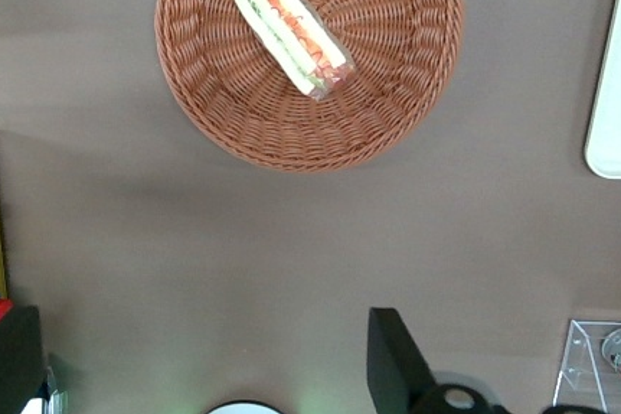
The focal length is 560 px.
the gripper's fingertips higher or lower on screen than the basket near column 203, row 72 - lower
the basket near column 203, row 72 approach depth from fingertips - 17 inches
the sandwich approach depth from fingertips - 14 inches
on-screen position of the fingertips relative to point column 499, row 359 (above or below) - above
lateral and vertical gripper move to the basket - 1 inch left / 2 inches up
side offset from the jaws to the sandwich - 2 inches right
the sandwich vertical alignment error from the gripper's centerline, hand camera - 4 inches up
